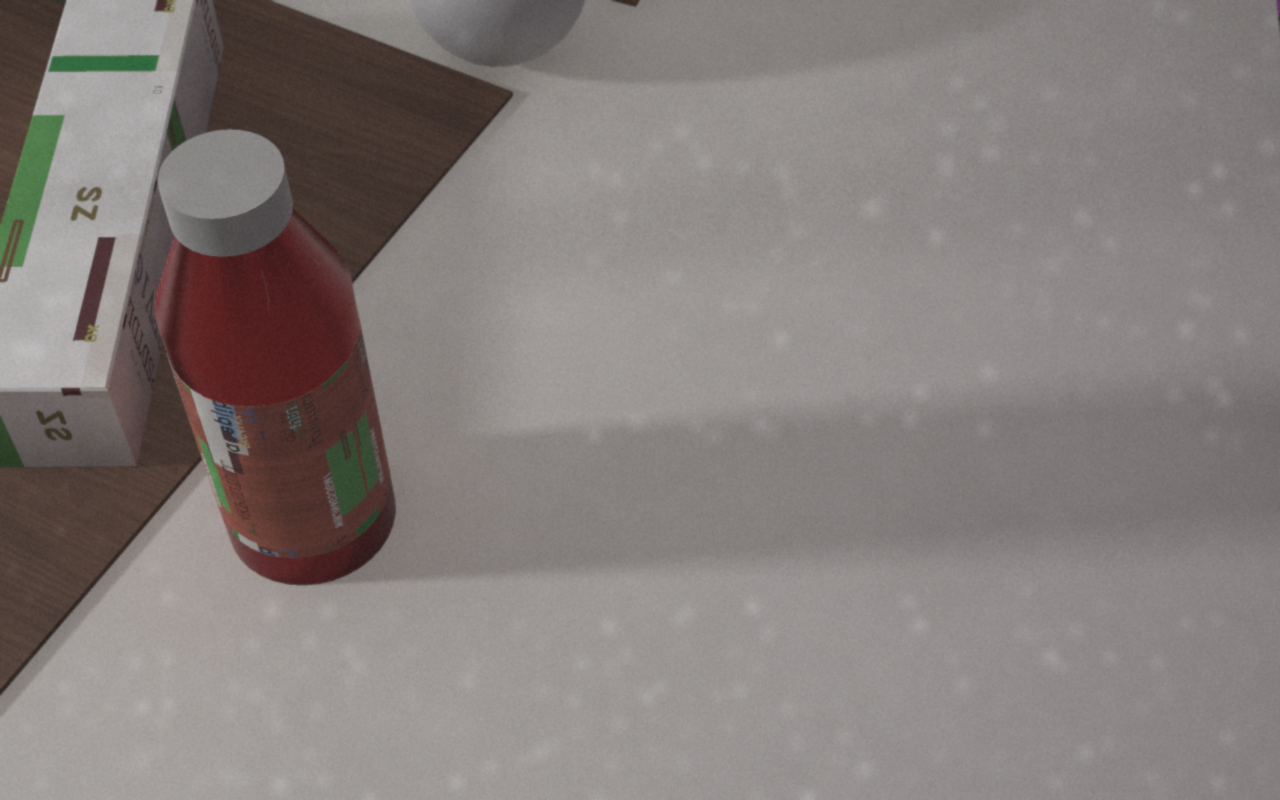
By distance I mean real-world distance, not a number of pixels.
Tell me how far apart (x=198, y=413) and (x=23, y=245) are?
0.407 ft

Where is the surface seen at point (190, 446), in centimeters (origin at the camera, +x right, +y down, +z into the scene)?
(-13.9, 1.4, 55.5)

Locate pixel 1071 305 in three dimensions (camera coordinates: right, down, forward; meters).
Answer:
(0.143, -0.031, 0.592)

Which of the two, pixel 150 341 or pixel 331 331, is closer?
pixel 331 331

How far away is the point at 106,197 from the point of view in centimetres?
56.7

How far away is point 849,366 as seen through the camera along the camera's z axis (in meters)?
0.576

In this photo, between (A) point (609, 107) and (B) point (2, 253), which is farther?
(A) point (609, 107)

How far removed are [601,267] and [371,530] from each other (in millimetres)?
132

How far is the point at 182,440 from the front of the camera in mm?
557

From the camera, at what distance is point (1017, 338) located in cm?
58.3

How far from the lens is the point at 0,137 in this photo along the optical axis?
2.100ft

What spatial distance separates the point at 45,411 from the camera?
1.732 ft

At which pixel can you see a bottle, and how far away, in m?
(271,364), 0.448 m

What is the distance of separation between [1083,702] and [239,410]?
0.804 feet

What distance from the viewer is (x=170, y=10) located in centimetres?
62.3

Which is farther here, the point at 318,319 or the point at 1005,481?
the point at 1005,481

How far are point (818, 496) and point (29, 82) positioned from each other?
13.16 inches

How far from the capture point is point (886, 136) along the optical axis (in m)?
0.641
